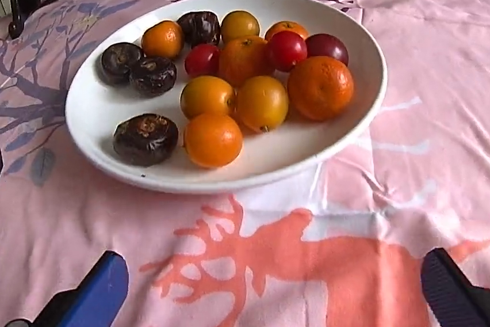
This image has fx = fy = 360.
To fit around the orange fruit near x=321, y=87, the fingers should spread 2 in.
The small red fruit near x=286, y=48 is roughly 1 in across.
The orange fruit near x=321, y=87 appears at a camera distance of 9 in.
